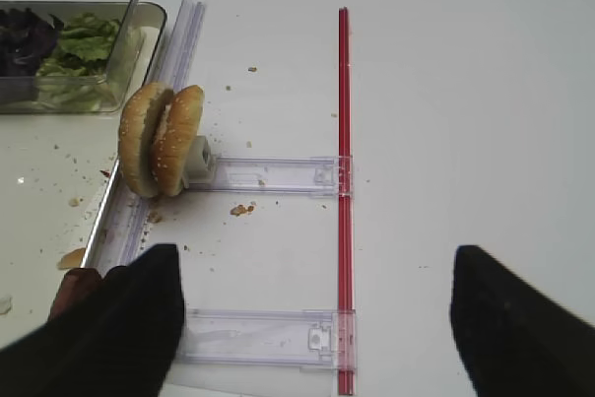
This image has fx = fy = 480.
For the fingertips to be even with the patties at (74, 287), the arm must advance 146 millimeters.
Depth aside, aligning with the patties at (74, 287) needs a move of 147 millimeters to the left and 113 millimeters down.
